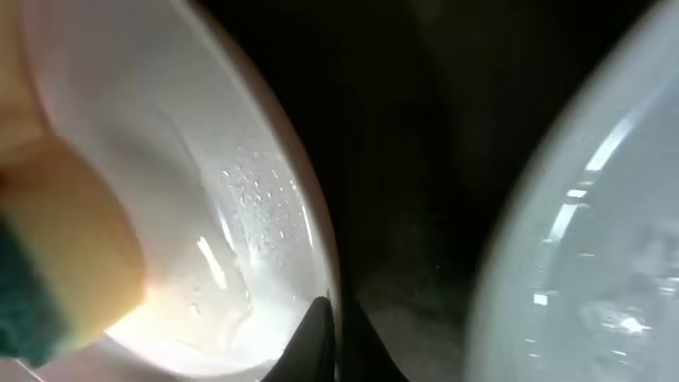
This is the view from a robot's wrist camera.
Gripper aimed at the sponge at pixel (53, 287), within 4 centimeters? Write 1 for yes and 0 for no. 0
